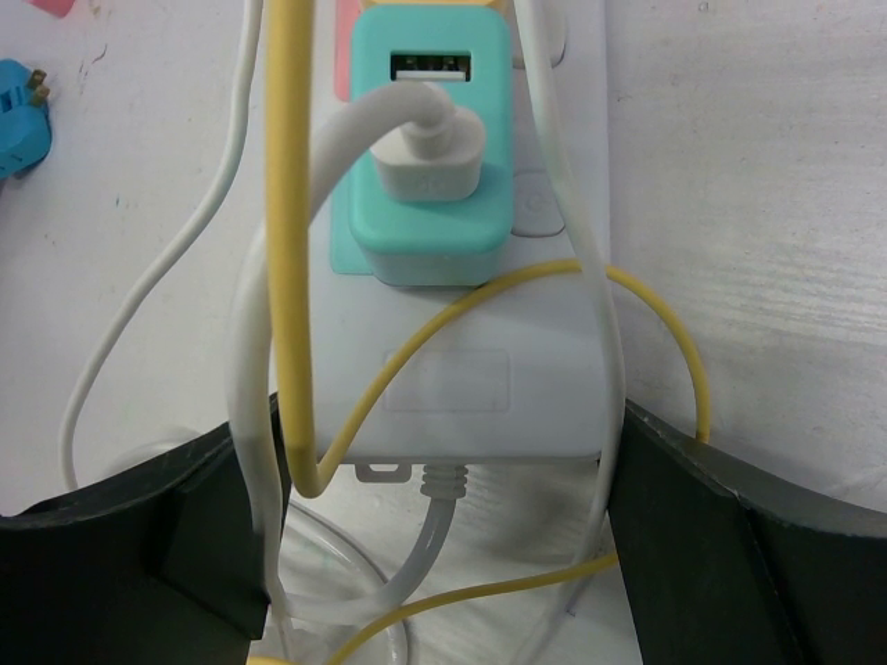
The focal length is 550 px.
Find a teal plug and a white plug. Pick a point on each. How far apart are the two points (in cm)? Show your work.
Teal plug: at (448, 243), depth ≈ 9.0 cm
White plug: at (426, 162), depth ≈ 7.9 cm
Offset in the image plane ≈ 1.0 cm
Depth offset = 9.0 − 7.9 = 1.1 cm
Distance = √(offset in the image plane² + depth offset²) = √(1.0² + 1.1²) = 1.5 cm
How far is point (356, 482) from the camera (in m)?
0.194
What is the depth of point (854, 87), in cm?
12.4
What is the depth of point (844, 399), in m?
0.123
